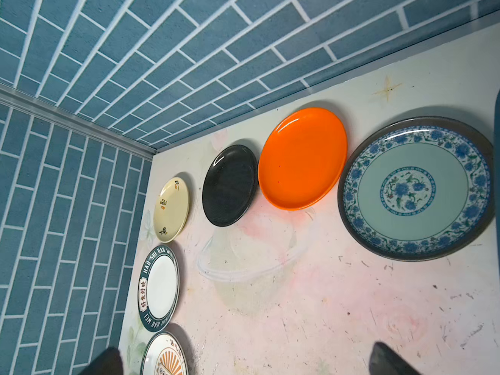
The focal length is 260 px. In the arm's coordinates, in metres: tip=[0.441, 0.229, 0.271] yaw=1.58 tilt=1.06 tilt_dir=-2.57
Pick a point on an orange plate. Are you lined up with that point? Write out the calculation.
Orange plate: at (304, 149)
Going straight down, the gripper lands at: (406, 329)
Gap right in the picture ≈ -0.085 m
Gap up in the picture ≈ 0.237 m
Picture right, in the arm's axes = (cos(yaw), sin(yaw)) = (cos(1.58), sin(1.58)) = (-0.009, 1.000)
Picture up, in the arm's axes = (-sin(yaw), cos(yaw)) = (-1.000, -0.009)
Move = gap right · picture right + gap up · picture up = -0.085 · (-0.009, 1.000) + 0.237 · (-1.000, -0.009) = (-0.236, -0.087) m
Target = tip + move = (0.441, 0.229) + (-0.236, -0.087) = (0.205, 0.142) m
Length of the move = √((-0.236)² + (-0.087)²) = 0.252 m
Lined up (within 0.02 m)? 0.252 ≥ 0.02, so no
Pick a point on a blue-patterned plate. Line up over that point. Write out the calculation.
Blue-patterned plate: at (415, 184)
Going straight down, the gripper lands at: (406, 329)
Gap right in the picture ≈ 0.040 m
Gap up in the picture ≈ 0.141 m
Picture right, in the arm's axes = (cos(yaw), sin(yaw)) = (cos(1.58), sin(1.58)) = (-0.009, 1.000)
Picture up, in the arm's axes = (-sin(yaw), cos(yaw)) = (-1.000, -0.009)
Move = gap right · picture right + gap up · picture up = 0.040 · (-0.009, 1.000) + 0.141 · (-1.000, -0.009) = (-0.141, 0.039) m
Target = tip + move = (0.441, 0.229) + (-0.141, 0.039) = (0.300, 0.268) m
Length of the move = √((-0.141)² + 0.039²) = 0.146 m
Lined up before the move (within 0.02 m)? 0.146 ≥ 0.02, so no
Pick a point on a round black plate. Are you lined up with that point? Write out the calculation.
Round black plate: at (231, 178)
Going straight down, the gripper lands at: (406, 329)
Gap right in the picture ≈ -0.241 m
Gap up in the picture ≈ 0.245 m
Picture right, in the arm's axes = (cos(yaw), sin(yaw)) = (cos(1.58), sin(1.58)) = (-0.009, 1.000)
Picture up, in the arm's axes = (-sin(yaw), cos(yaw)) = (-1.000, -0.009)
Move = gap right · picture right + gap up · picture up = -0.241 · (-0.009, 1.000) + 0.245 · (-1.000, -0.009) = (-0.243, -0.243) m
Target = tip + move = (0.441, 0.229) + (-0.243, -0.243) = (0.198, -0.014) m
Length of the move = √((-0.243)² + (-0.243)²) = 0.344 m
Lined up (within 0.02 m)? 0.344 ≥ 0.02, so no
